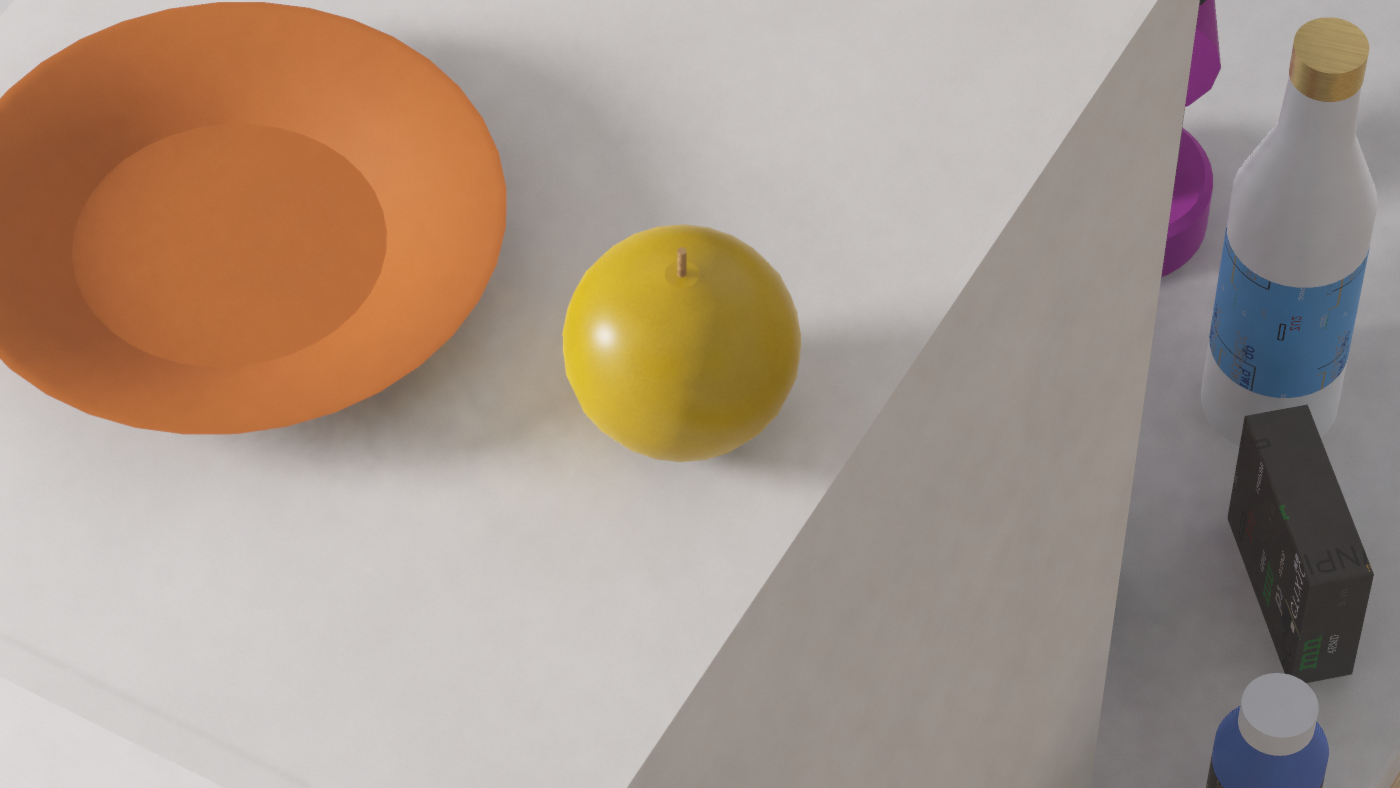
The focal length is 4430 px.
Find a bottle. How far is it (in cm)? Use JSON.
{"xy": [1295, 244], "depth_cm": 181.0}
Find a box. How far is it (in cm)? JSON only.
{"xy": [1299, 544], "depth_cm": 180.0}
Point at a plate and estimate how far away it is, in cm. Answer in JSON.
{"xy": [238, 217], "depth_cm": 131.5}
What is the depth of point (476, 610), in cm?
123.4
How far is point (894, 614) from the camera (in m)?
1.39
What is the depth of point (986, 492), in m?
1.43
